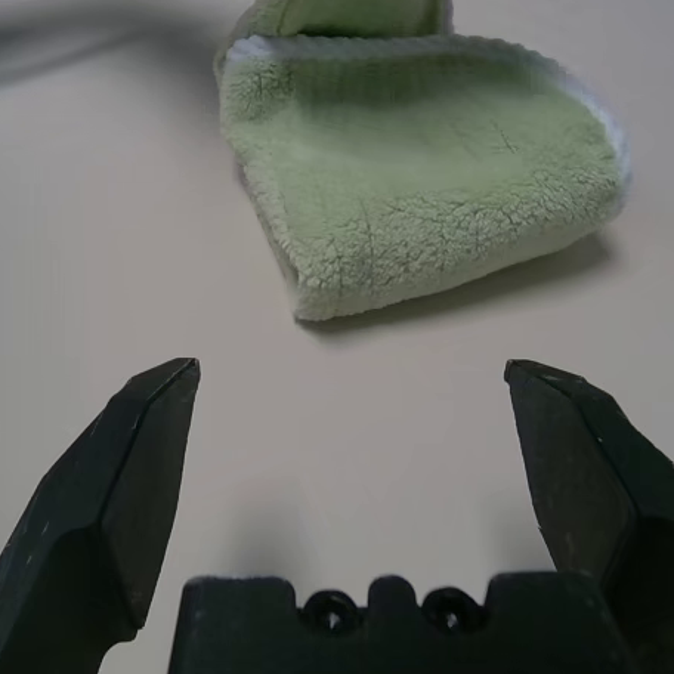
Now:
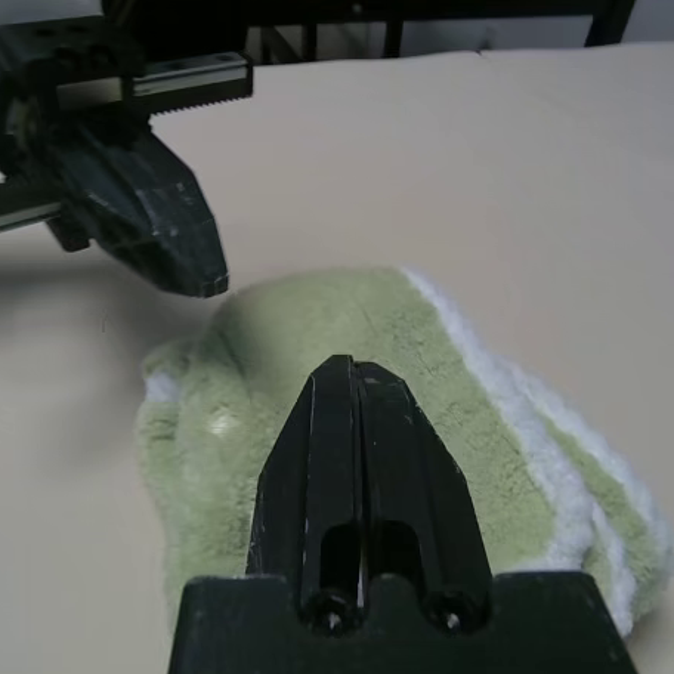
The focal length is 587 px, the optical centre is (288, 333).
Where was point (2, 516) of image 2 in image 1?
[105, 159]
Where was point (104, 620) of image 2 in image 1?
[190, 219]
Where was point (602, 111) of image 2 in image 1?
out of view
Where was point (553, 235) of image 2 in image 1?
[576, 9]
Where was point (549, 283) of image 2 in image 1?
[565, 43]
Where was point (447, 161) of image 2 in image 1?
out of view
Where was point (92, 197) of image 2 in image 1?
out of view
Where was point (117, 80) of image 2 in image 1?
out of view
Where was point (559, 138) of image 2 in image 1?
out of view
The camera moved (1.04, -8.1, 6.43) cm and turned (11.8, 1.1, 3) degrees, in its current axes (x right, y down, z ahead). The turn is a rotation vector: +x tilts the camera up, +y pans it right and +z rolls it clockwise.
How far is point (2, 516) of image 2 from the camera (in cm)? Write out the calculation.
Same point in image 1: (105, 159)
Lens distortion: small
With the camera's turn undone = (105, 159) rotated by (-11.8, -1.1, -3) degrees = (94, 294)
Shift in y = 294 - 516 = -222 px
Pixels from centre = 294 - 333 = -39 px
Depth = (focal length · move down - pixels from centre · move ahead) / shift = (587 · (-8.1) - (-39) · 6.43) / (-222) = (-4754.7 - (-250.77)) / (-222) = -4503.93 / (-222) = 20.3 cm
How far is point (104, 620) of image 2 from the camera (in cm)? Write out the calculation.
Same point in image 1: (190, 219)
Lens distortion: small
With the camera's turn undone = (190, 219) rotated by (-11.8, -1.1, -3) degrees = (178, 347)
Shift in y = 347 - 620 = -273 px
Pixels from centre = 347 - 333 = 14 px
Depth = (focal length · move down - pixels from centre · move ahead) / shift = (587 · (-8.1) - 14 · 6.43) / (-273) = (-4754.7 - 90.02) / (-273) = -4844.72 / (-273) = 17.7 cm
